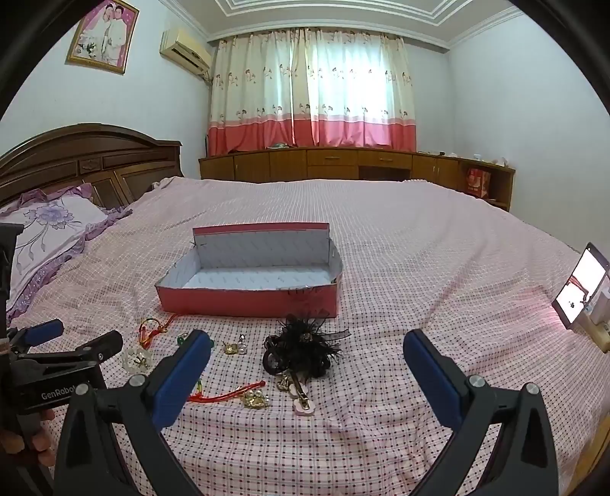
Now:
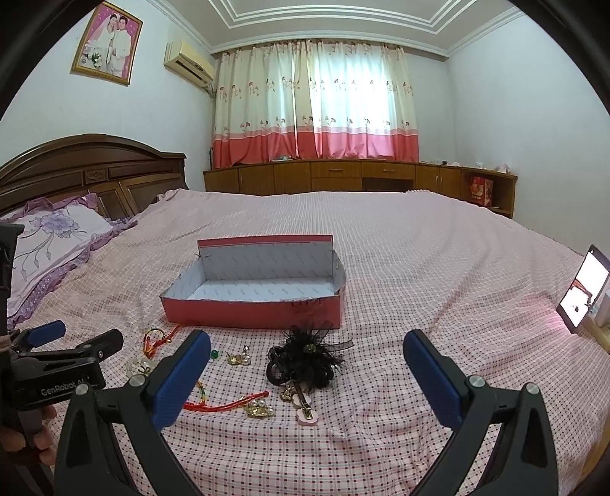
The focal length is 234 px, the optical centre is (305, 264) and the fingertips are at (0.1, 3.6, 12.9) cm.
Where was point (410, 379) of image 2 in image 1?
[406, 370]
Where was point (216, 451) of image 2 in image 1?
[214, 443]
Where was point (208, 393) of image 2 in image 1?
[204, 384]
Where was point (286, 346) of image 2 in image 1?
[283, 335]
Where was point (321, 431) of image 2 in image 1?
[319, 422]
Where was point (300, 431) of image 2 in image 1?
[297, 422]
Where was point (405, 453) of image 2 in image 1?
[401, 444]
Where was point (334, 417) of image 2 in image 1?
[331, 408]
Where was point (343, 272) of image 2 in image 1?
[339, 260]
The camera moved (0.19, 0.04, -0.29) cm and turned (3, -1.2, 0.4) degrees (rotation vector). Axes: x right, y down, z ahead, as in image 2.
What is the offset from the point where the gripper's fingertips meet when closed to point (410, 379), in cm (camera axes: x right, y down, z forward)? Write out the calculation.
In image 1: (406, 370)
Lens distortion: too large to triangulate
Estimated depth: about 19.8 cm
Right of the camera: about 10.6 cm
Down from the camera: about 11.5 cm
From the fingertips = (right, down, depth) - fingertips = (10.6, 11.5, 19.8) - (0.1, 3.6, 12.9) = (10.5, 7.9, 6.9) cm
Between the fingers? no
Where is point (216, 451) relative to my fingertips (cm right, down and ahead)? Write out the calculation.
In image 1: (214, 443)
Lens distortion: too large to triangulate
Estimated depth: about 13.8 cm
Right of the camera: about -7.4 cm
Down from the camera: about 15.6 cm
From the fingertips = (right, down, depth) - fingertips = (-7.4, 15.6, 13.8) - (0.1, 3.6, 12.9) = (-7.5, 12.0, 0.9) cm
Between the fingers? no
